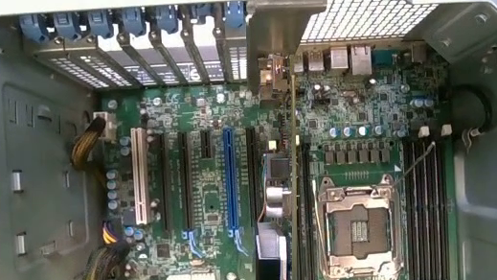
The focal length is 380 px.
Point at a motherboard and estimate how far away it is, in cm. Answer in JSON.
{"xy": [185, 148], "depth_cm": 34.5}
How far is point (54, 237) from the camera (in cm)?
26.7
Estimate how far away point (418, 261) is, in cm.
34.7
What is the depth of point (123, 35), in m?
0.235
